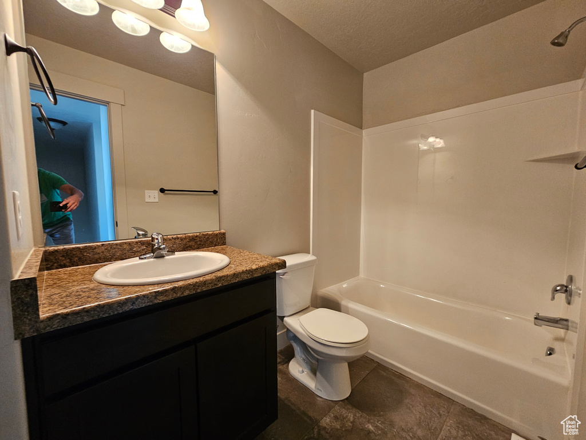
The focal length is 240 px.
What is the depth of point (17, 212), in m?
0.630
